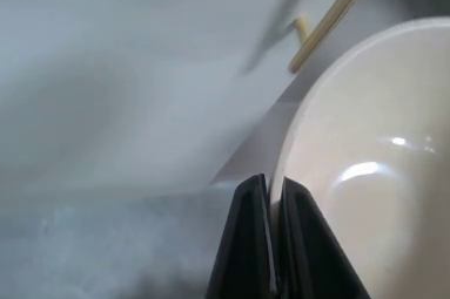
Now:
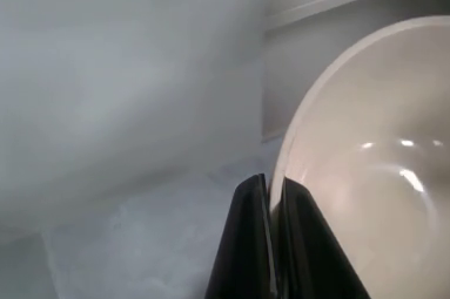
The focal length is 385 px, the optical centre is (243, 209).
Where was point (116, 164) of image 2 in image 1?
[99, 175]
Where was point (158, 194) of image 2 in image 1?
[93, 207]
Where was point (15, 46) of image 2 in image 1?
[125, 80]
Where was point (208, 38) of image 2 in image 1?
[235, 108]
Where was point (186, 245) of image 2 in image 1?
[112, 260]
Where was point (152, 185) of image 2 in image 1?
[104, 199]
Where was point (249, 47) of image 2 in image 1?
[252, 120]
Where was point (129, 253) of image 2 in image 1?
[53, 258]
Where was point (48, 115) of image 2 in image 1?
[95, 126]
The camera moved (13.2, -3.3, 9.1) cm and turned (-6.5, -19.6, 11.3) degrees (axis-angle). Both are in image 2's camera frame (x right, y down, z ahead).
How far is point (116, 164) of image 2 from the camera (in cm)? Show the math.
Same point in image 1: (99, 175)
Lens distortion: small
With the camera's turn undone = (99, 175) rotated by (6.5, 19.6, -11.3) degrees = (228, 149)
Disparity in x = 228 - 116 = 112 px
Pixels from centre = 228 - 243 = -15 px
Depth = (focal length * move right - pixels from centre * move ahead) / disparity = (385 * 13.2 - (-15) * 9.1) / 112 = (5082 - (-136.5)) / 112 = 5218.5 / 112 = 46.6 cm
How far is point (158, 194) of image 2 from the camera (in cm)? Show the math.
Same point in image 1: (93, 207)
Lens distortion: small
With the camera's turn undone = (93, 207) rotated by (6.5, 19.6, -11.3) degrees = (229, 180)
Disparity in x = 229 - 158 = 71 px
Pixels from centre = 229 - 243 = -14 px
Depth = (focal length * move right - pixels from centre * move ahead) / disparity = (385 * 13.2 - (-14) * 9.1) / 71 = (5082 - (-127.4)) / 71 = 5209.4 / 71 = 73.4 cm
